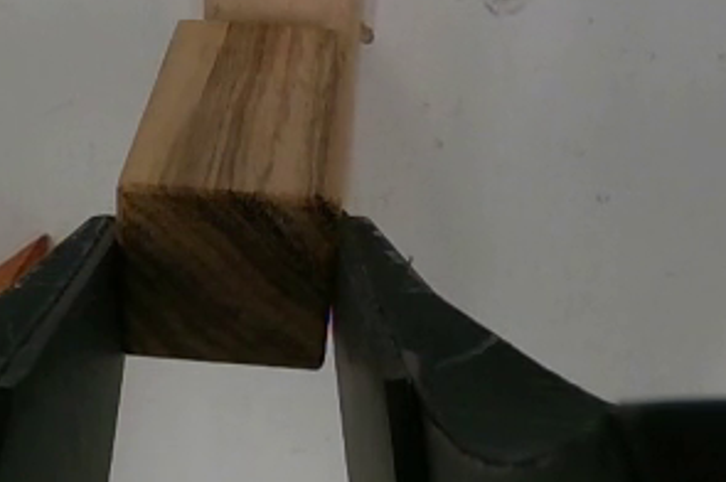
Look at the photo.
Q: need width of the placed wood block seen at (232, 185)
Reply in plain English.
A: My estimate is 1.2 inches.
Q: Can you tell how far the placed wood block seen at (232, 185) is from the camera? Reply in plain English.
A: The camera is 5.1 inches from the placed wood block seen at (232, 185).
